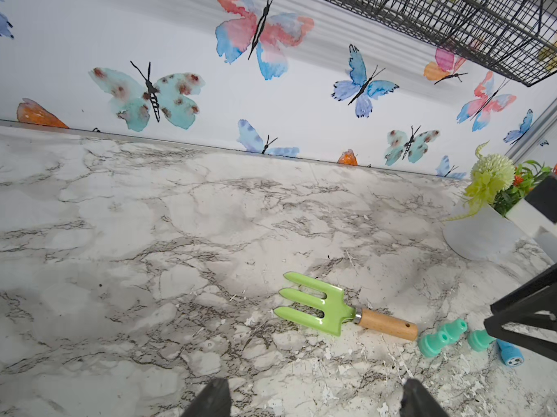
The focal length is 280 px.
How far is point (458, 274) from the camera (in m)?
0.517
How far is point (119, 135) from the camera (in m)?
0.444
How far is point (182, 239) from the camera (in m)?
0.363
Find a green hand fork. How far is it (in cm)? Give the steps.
Location: (331, 305)
Opposite edges: (279, 291), (415, 338)
Apparent size = sqrt((415 - 279)**2 + (338 - 291)**2) = 144 px
True size ~ 19.0 cm
Depth = focal length * true size / apparent size = 280 * 19.0 / 144 = 36.9 cm
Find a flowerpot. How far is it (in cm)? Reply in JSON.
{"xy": [482, 235], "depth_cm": 50.3}
